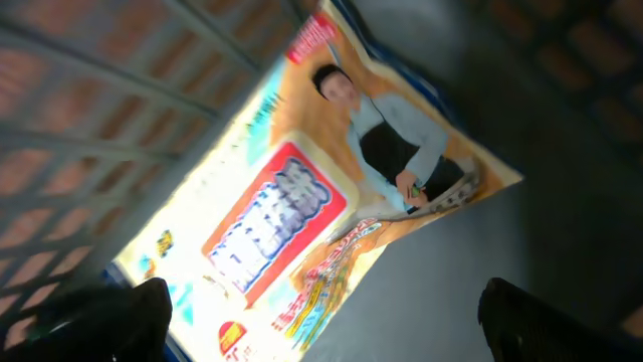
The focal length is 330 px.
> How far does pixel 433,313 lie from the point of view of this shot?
Estimated at 18.4 centimeters.
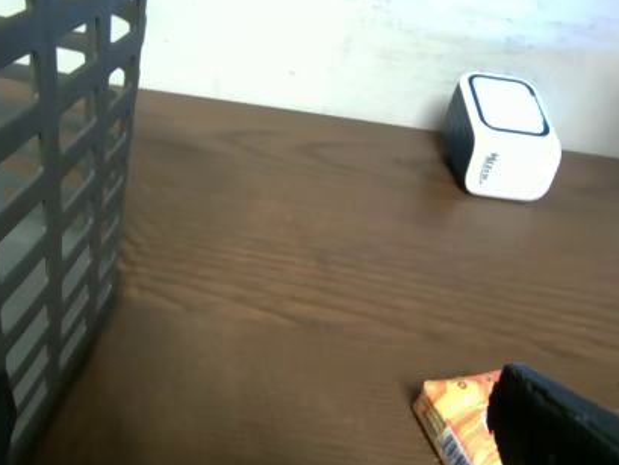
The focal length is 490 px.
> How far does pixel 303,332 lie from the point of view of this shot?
Estimated at 32.2 centimeters.
